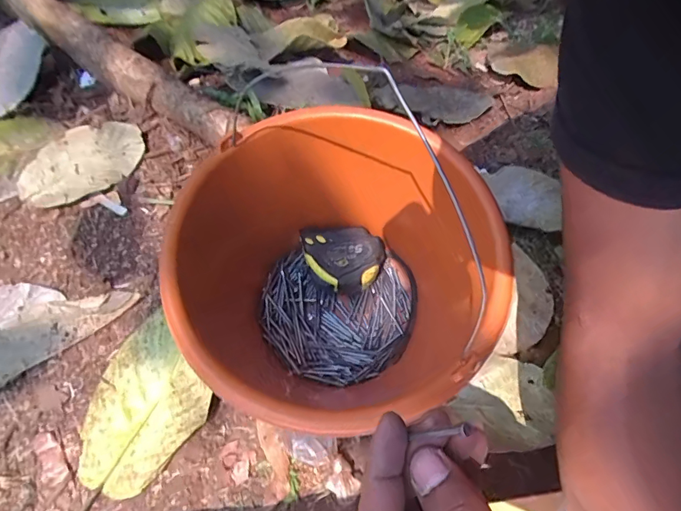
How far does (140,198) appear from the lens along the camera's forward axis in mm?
541

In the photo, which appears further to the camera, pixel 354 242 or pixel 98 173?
pixel 98 173

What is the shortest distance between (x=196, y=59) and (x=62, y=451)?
1.770 feet

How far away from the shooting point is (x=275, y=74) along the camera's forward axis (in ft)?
2.116

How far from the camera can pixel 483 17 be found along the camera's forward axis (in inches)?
32.16

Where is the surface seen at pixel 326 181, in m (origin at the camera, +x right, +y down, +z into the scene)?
(-0.013, -0.070, 0.436)

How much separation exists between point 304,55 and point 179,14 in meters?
0.272

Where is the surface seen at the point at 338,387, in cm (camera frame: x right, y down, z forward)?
(-0.2, 12.4, 43.9)

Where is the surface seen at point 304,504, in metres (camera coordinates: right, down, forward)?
(-0.032, 0.224, 0.419)

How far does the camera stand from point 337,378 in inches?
17.38

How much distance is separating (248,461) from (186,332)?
17.9 centimetres

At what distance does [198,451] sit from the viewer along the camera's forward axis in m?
0.435

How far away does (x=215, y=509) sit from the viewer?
0.413 meters

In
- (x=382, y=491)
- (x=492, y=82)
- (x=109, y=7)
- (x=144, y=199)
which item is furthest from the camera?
(x=109, y=7)

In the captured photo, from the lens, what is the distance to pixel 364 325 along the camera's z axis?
473mm

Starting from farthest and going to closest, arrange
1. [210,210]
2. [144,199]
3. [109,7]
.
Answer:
[109,7], [144,199], [210,210]

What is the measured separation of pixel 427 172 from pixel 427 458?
0.844 ft

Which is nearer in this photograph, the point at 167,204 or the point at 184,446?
the point at 184,446

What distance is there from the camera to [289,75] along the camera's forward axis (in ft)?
2.129

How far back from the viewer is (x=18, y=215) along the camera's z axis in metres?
0.542

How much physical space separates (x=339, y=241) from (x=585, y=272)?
0.247 metres

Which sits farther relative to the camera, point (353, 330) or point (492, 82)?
point (492, 82)

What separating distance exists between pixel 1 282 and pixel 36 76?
27.5 cm
